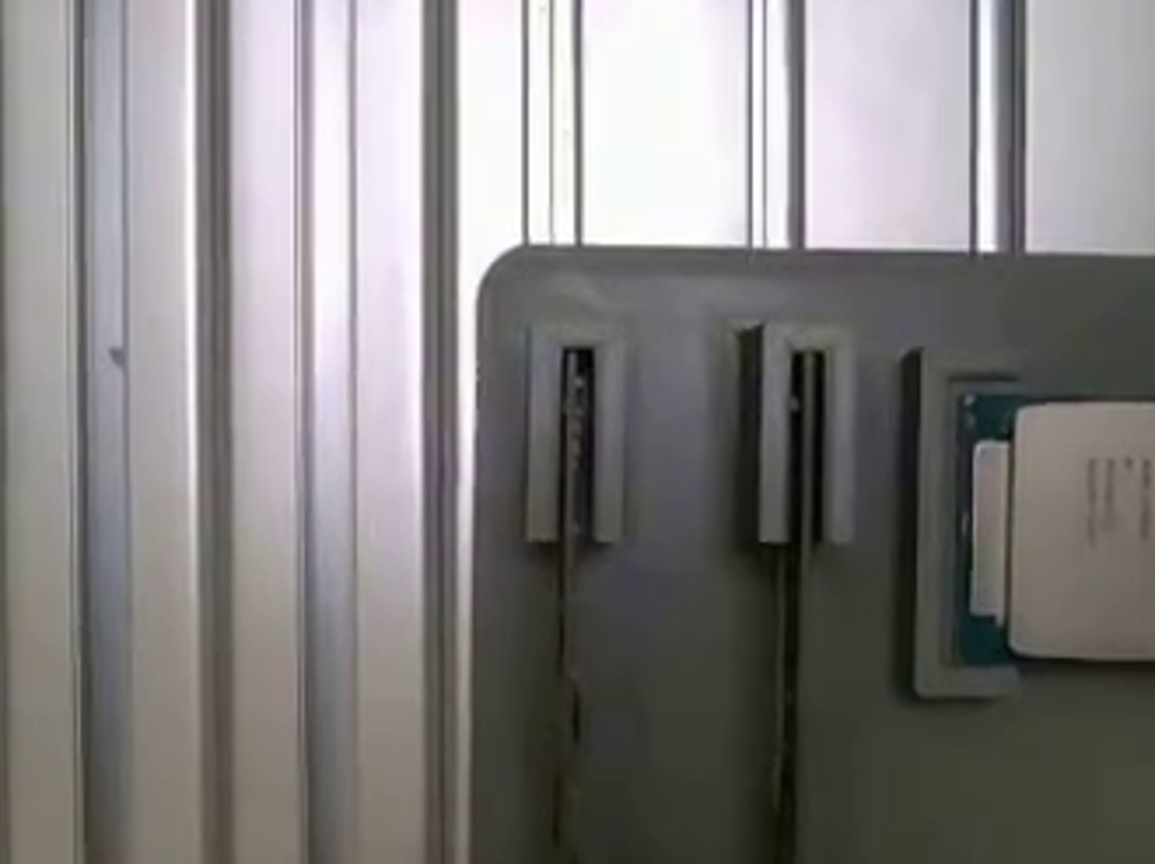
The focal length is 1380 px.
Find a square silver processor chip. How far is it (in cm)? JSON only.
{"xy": [1121, 487], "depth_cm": 22.4}
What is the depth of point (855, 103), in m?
0.243
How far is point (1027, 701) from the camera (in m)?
0.237
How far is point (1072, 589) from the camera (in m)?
0.225
